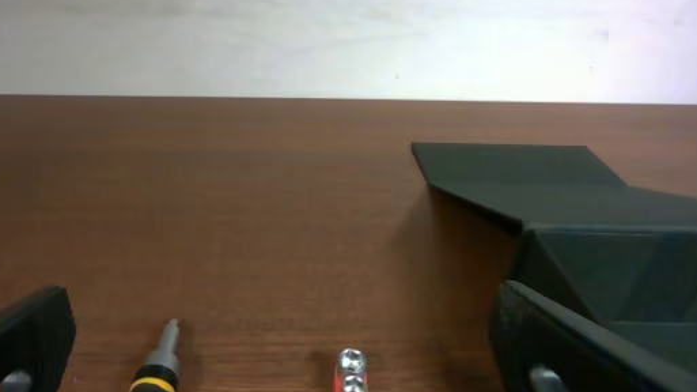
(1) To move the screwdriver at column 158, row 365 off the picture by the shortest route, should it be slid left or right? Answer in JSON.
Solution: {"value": "left"}
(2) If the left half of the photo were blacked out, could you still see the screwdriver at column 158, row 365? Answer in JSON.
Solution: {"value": "no"}
